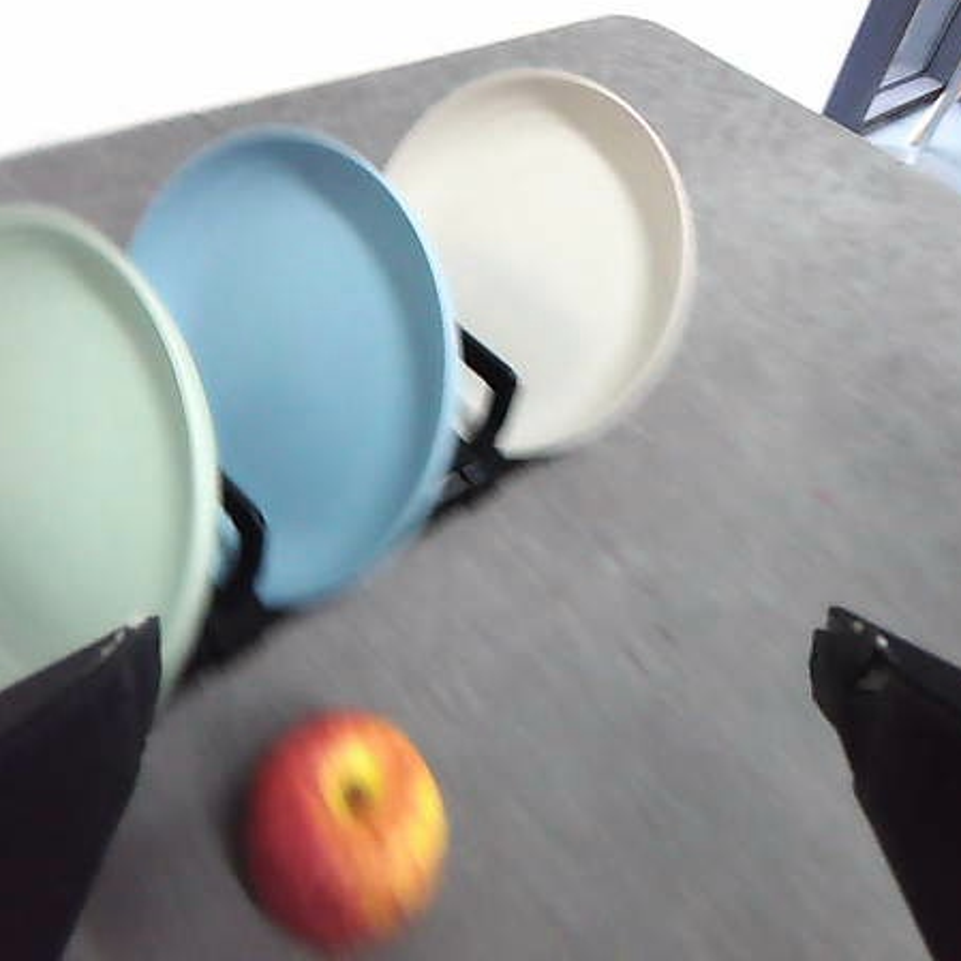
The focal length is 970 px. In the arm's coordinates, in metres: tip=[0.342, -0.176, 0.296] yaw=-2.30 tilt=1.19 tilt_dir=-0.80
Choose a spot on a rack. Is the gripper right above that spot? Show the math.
Rack: at (501, 377)
Spot straight below the gripper: below the image
Gap right in the image ~ 0.037 m
Gap up in the image ~ 0.315 m
Image right, in the arm's axes = (cos(yaw), sin(yaw)) = (cos(-2.30), sin(-2.30)) = (-0.666, -0.746)
Image up, in the arm's axes = (-sin(yaw), cos(yaw)) = (0.746, -0.666)
Move = gap right * image right + gap up * image up = 0.037 * (-0.666, -0.746) + 0.315 * (0.746, -0.666) = (0.210, -0.237) m
Target = tip + move = (0.342, -0.176) + (0.210, -0.237) = (0.552, -0.413) m
Distance to move = sqrt(0.210**2 + (-0.237)**2) = 0.317 m
Lined up (within 0.02 m)? 0.317 >= 0.02, so no
